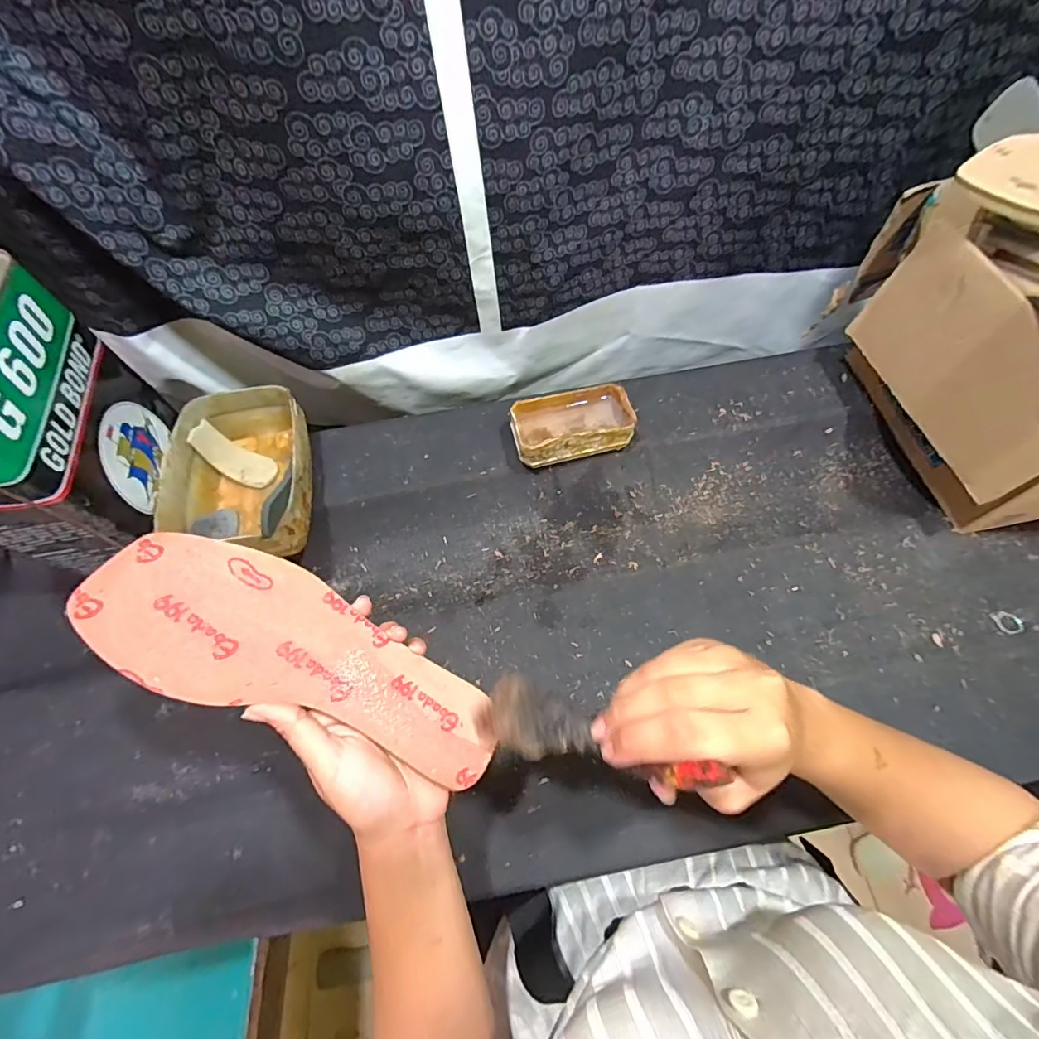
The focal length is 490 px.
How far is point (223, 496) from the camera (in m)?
0.464
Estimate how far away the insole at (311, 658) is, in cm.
28.5
